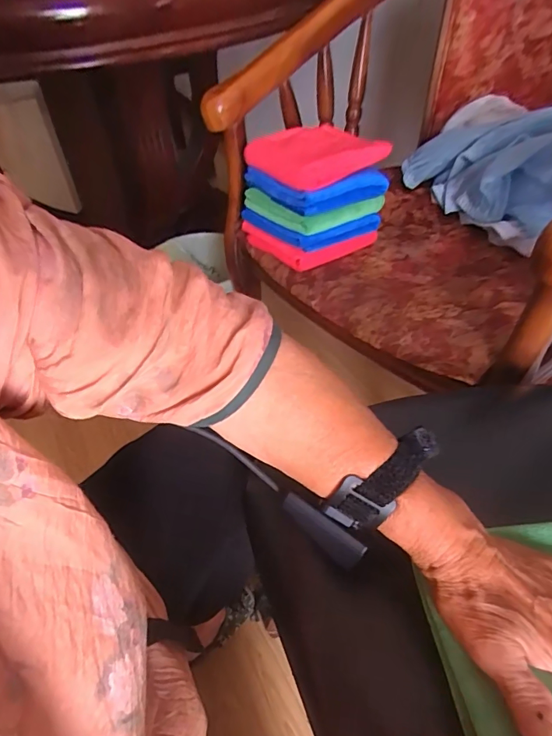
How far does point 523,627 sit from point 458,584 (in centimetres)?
3.9

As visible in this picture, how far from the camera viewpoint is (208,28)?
860 millimetres

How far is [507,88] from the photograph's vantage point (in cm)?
89.0

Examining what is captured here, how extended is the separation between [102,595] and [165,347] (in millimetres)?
148

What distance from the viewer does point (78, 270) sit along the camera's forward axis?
223mm

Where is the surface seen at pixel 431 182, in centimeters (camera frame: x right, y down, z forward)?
(29.5, -32.9, 95.3)

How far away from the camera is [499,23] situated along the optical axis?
85.2cm

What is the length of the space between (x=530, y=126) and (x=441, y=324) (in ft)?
1.191

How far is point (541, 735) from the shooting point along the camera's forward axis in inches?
7.47

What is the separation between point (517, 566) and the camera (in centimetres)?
25.8

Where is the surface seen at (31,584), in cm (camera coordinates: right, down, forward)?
(-12.0, 10.8, 19.4)

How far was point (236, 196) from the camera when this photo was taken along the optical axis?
945 millimetres

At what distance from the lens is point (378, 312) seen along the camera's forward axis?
2.214 ft

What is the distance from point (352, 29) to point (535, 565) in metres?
0.931

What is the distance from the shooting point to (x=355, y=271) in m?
0.767

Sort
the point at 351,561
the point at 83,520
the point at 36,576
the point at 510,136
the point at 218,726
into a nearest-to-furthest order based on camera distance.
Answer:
the point at 36,576 → the point at 83,520 → the point at 351,561 → the point at 218,726 → the point at 510,136

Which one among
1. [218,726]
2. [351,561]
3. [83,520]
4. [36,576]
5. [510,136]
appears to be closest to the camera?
[36,576]

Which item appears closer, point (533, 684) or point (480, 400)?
point (533, 684)

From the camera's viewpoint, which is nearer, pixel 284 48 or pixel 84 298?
pixel 84 298

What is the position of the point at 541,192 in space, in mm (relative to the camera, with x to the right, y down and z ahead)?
(398, -243, 750)

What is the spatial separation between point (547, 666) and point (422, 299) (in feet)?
1.771

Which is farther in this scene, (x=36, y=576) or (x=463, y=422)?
(x=463, y=422)

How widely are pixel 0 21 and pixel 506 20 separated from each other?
0.782 meters
